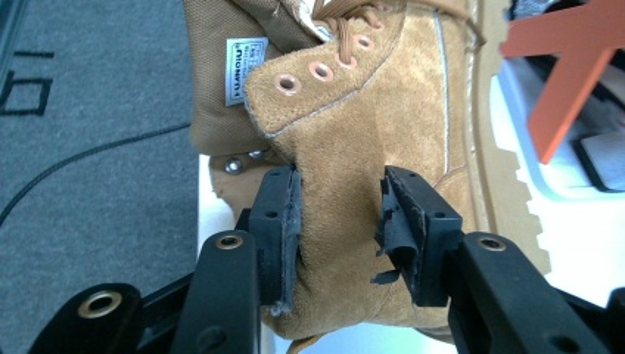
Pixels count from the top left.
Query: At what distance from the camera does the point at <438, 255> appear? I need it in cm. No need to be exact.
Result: Roughly 8 cm
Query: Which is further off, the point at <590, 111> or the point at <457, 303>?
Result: The point at <590, 111>
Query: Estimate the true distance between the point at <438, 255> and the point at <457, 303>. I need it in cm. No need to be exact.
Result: Roughly 1 cm
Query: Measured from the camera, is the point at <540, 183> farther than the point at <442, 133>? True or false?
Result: True
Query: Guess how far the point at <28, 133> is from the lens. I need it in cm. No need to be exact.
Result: Roughly 81 cm
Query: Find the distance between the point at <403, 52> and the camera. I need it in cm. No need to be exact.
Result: Roughly 16 cm
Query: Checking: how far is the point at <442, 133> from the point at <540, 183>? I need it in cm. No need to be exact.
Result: Roughly 16 cm
